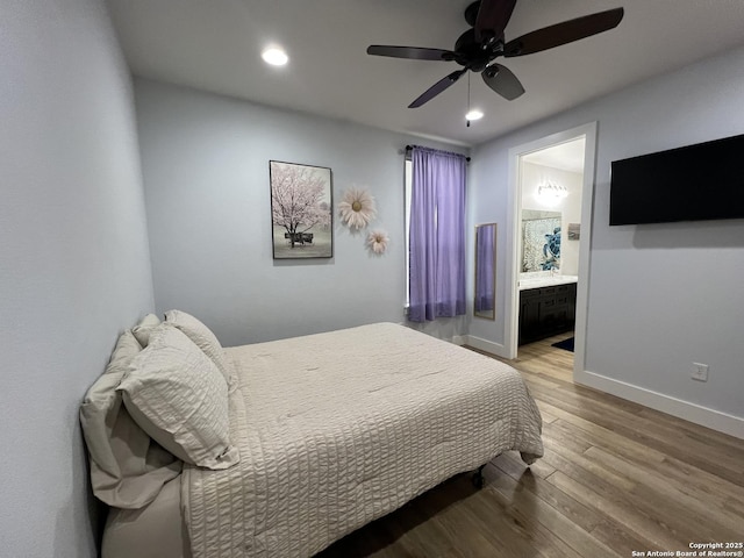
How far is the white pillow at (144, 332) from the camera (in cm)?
152.9
